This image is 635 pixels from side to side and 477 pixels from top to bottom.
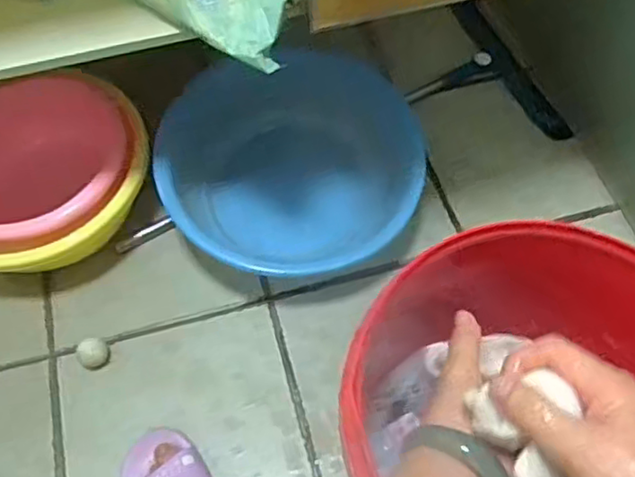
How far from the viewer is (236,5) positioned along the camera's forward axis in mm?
596

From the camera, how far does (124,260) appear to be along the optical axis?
908 millimetres

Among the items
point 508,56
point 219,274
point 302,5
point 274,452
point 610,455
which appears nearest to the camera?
point 610,455

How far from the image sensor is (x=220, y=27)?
597 millimetres

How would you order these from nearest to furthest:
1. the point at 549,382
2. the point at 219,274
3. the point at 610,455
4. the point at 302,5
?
the point at 610,455, the point at 549,382, the point at 302,5, the point at 219,274

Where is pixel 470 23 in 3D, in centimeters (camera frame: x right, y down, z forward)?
(27.9, -39.3, 114.1)

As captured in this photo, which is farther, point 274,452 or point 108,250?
point 108,250

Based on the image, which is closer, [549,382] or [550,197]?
[549,382]

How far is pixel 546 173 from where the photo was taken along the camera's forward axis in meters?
0.976

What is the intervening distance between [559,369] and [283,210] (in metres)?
0.675

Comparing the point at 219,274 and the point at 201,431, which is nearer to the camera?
the point at 201,431

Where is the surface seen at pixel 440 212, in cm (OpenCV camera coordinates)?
(19.0, -3.9, 96.0)

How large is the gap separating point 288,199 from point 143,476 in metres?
0.447

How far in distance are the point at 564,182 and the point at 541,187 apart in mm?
37

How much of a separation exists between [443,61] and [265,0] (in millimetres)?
657

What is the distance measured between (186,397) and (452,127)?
22.34 inches

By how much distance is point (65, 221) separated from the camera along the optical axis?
80.3cm

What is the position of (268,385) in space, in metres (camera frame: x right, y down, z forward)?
(-0.065, 0.194, 0.826)

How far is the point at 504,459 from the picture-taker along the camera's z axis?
35.0cm

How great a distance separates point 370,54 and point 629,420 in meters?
0.905

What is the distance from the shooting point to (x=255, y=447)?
783mm

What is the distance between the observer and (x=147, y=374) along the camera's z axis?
836 mm

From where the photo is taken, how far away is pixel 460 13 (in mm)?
1143
